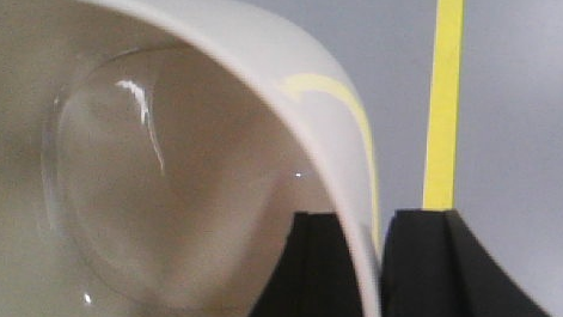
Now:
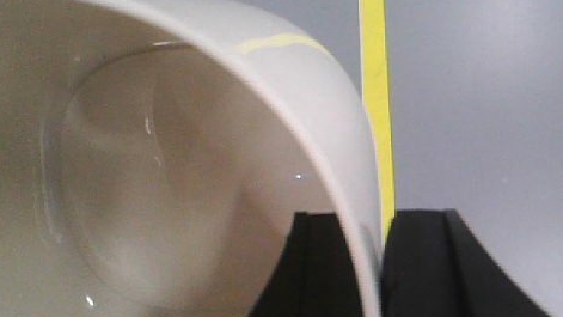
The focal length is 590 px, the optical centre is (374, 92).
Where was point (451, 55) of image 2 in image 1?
[521, 52]
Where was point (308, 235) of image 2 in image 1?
on the gripper
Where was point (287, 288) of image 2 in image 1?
on the gripper
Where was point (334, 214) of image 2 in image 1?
on the gripper
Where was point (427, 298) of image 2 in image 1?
on the gripper
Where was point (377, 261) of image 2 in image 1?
on the gripper
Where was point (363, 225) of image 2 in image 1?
on the gripper
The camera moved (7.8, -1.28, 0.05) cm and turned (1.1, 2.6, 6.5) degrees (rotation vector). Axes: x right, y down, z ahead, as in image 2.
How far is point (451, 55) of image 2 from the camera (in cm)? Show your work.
Same point in image 1: (521, 52)
Lens distortion: small
Corrected for the turn = (521, 52) rotated by (-1.1, -2.6, -6.5) degrees = (488, 49)
Shift in x = 488 - 451 = 37 px
Pixels from centre = 488 - 374 = 114 px
Depth = (focal length * move right - pixels from centre * move ahead) / shift = (590 * 7.8 - 114 * 0.05) / 37 = (4602 - 5.7) / 37 = 4596.3 / 37 = 124.2 cm
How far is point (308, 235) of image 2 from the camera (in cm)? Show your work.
Same point in image 1: it moves with the camera, so can't triangulate
Depth by eye: about 10.4 cm
